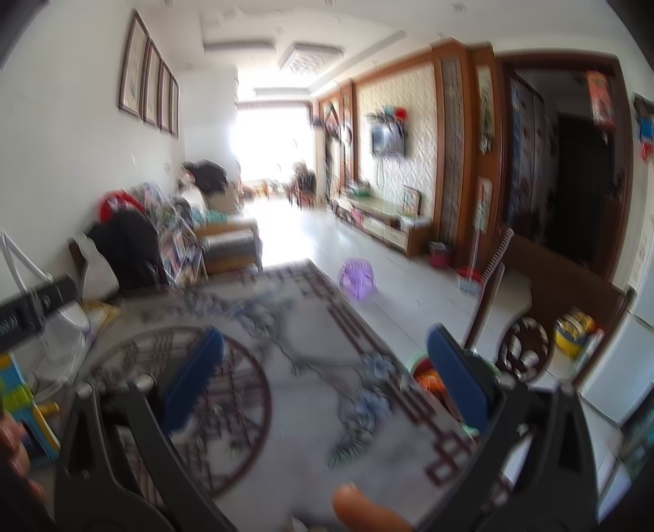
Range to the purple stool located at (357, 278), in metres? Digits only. 1.99
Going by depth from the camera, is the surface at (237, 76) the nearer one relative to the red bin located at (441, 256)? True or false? False.
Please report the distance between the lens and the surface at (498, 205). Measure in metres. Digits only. 1.79
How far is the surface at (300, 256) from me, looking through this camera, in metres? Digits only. 2.77
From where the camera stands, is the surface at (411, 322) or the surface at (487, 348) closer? surface at (487, 348)
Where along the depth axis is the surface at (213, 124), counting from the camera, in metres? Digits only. 2.98
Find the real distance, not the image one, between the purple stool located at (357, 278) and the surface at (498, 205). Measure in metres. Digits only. 1.42
